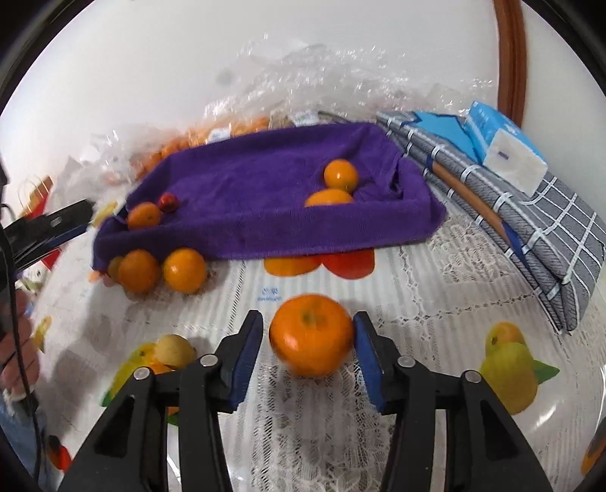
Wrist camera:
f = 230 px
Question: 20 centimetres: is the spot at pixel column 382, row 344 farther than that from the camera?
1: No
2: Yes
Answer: 1

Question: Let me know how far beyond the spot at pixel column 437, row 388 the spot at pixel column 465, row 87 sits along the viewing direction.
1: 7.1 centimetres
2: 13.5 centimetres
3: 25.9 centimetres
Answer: 3

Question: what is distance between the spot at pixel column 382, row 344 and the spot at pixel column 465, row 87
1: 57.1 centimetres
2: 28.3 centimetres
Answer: 1

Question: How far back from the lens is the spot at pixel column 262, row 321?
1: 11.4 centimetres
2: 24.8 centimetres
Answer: 1

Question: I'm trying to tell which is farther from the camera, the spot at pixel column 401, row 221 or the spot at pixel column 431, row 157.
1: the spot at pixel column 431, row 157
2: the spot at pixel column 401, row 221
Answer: 1

